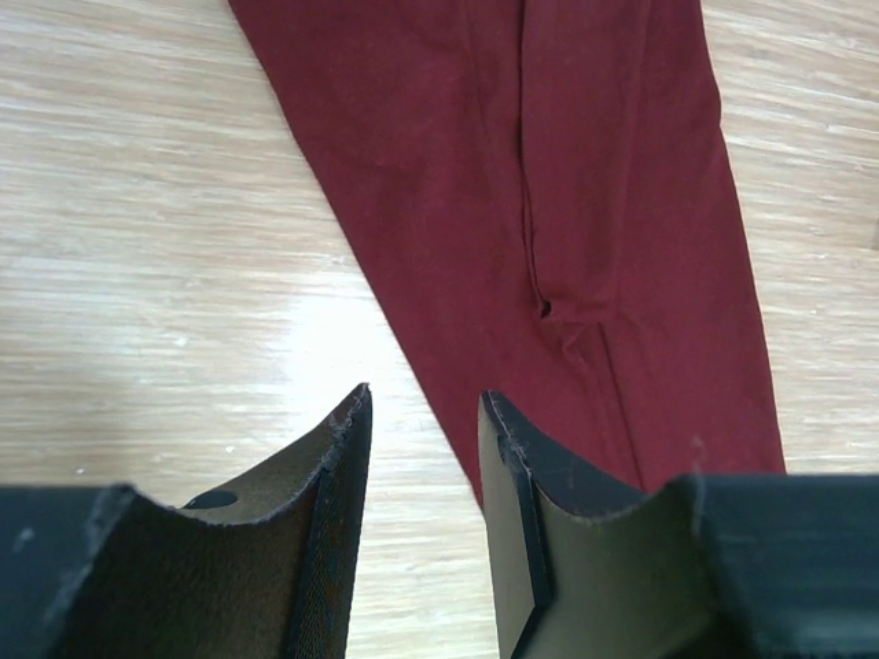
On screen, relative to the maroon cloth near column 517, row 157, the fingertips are lower.
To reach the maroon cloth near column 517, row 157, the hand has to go right.
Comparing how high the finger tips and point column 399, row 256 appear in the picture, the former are lower.
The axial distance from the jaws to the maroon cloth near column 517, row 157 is 19 cm.
